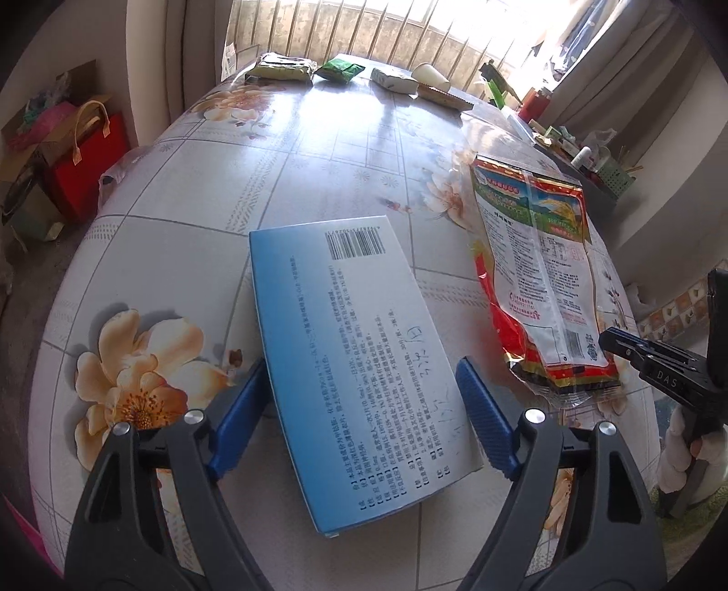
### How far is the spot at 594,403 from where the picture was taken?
0.155 meters

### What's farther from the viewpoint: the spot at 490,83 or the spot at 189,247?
the spot at 490,83

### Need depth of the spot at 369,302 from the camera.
0.110 meters

